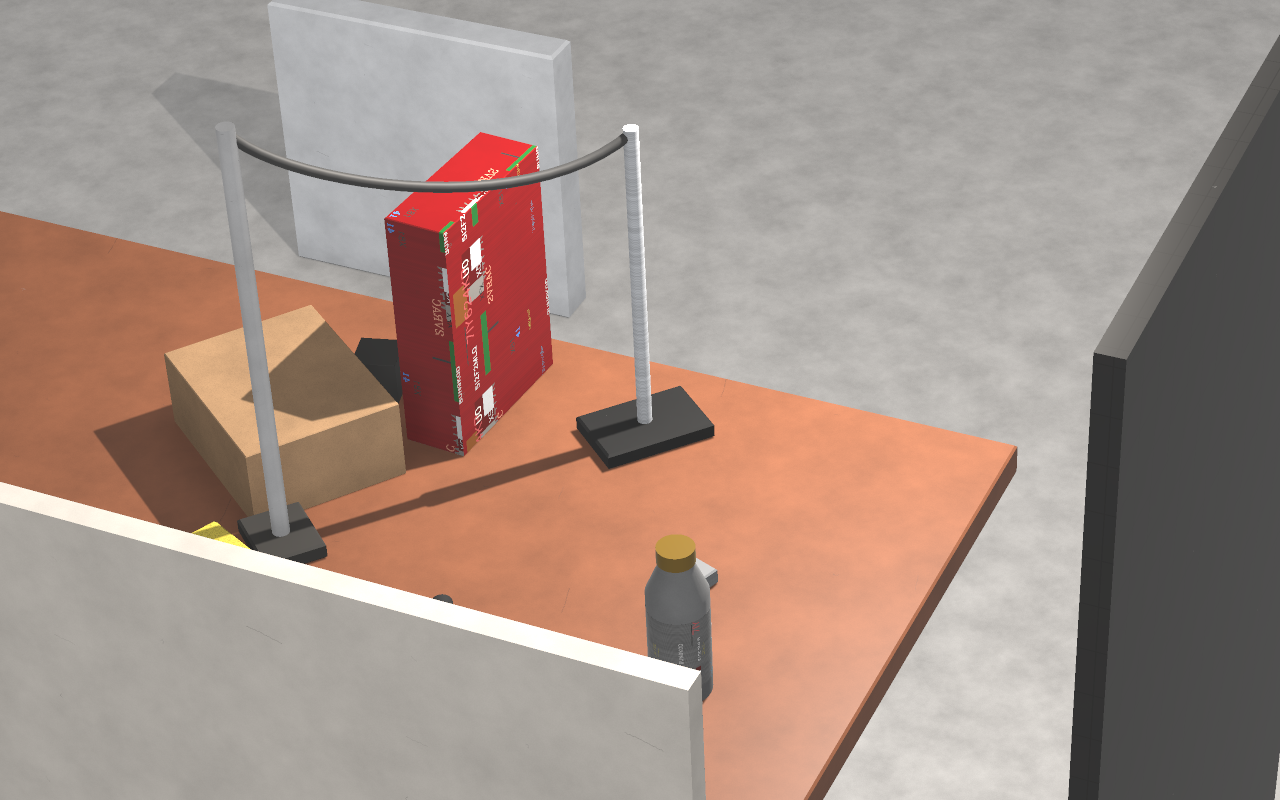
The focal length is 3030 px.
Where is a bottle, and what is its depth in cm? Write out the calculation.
Position in the image: (679, 609)
Opposite edges: (646, 619), (710, 616)
Size in pixels = sqrt((710 - 646)**2 + (619 - 616)**2) = 64 px
Actual size ~ 4.8 cm
Depth = focal length * actual size / size in pixels = 3030 * 4.8 / 64 = 227.2 cm
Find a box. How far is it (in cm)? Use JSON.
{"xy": [310, 406], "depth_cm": 252.5}
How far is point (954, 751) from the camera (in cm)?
348.4
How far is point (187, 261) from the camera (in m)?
2.851
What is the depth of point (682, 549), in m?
2.247
